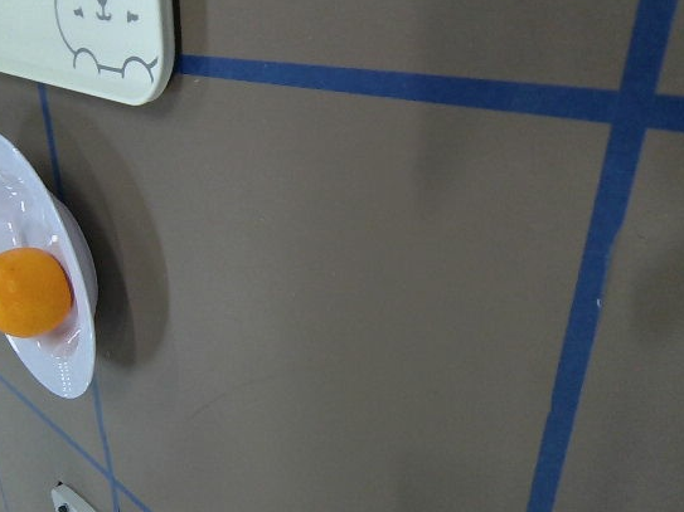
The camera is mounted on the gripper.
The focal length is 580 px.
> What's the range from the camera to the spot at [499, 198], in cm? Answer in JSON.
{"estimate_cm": 21.1}
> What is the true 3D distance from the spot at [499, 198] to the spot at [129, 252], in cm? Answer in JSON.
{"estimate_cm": 27.8}
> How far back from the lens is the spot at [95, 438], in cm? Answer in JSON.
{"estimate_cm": 55.3}
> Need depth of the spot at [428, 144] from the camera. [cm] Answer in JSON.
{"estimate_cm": 22.3}
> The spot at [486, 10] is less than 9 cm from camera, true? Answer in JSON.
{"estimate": false}
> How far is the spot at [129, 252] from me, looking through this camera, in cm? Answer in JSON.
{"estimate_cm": 39.9}
